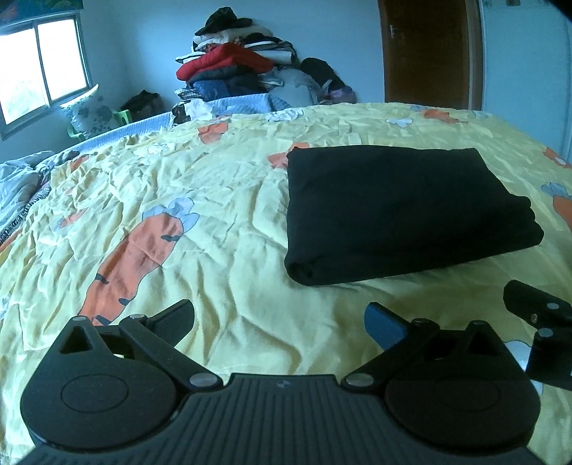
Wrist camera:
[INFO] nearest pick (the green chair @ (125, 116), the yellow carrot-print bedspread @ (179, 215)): yellow carrot-print bedspread
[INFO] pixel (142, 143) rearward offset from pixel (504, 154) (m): 0.293
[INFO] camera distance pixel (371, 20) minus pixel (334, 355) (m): 1.512
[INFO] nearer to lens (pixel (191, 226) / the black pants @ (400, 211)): black pants @ (400, 211)
